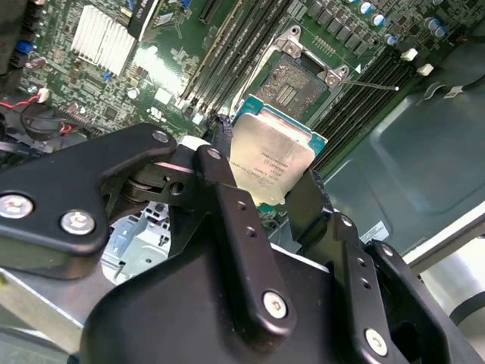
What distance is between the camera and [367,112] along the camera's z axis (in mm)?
286

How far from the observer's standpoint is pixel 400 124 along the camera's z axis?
0.271 metres

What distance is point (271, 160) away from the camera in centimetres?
15.3

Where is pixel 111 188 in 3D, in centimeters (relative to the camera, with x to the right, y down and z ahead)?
(-3.8, 0.3, 8.7)

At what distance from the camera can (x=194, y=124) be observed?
0.302 meters

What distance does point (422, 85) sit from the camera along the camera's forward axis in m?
0.267

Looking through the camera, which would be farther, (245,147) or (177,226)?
(245,147)

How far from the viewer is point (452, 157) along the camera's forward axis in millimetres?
202

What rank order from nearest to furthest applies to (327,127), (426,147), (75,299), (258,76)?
(75,299), (426,147), (258,76), (327,127)

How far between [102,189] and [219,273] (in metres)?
0.038

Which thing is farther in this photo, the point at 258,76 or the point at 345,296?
the point at 258,76

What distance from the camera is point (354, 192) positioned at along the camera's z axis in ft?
0.898

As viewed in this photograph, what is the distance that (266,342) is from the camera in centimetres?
5.9

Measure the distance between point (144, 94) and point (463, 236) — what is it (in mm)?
274

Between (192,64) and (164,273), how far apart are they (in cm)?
24.0

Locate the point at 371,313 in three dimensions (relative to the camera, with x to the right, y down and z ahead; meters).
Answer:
(0.033, 0.034, 0.077)

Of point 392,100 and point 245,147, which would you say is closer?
point 245,147

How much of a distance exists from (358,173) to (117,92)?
0.243 meters

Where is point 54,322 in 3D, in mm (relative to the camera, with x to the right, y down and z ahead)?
(-37, 29, 60)

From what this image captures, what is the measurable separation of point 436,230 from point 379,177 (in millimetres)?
87

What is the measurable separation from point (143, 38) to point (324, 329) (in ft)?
0.662

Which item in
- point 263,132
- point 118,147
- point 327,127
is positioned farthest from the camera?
point 327,127

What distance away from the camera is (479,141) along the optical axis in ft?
0.623
